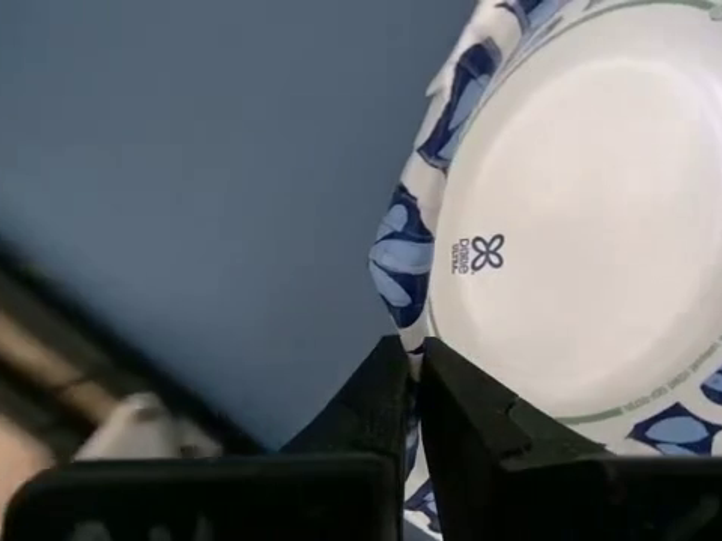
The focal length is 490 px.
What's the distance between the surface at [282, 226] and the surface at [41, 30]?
12.4 cm.
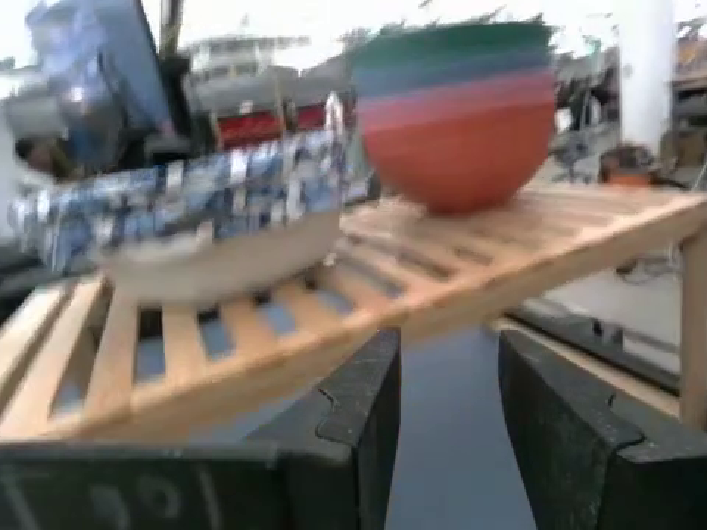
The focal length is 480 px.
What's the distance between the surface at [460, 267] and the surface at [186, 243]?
13.2 cm.
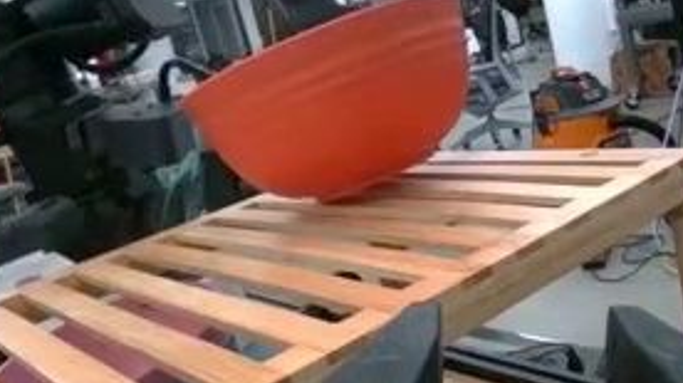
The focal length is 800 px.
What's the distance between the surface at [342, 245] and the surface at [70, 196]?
26.4 cm.
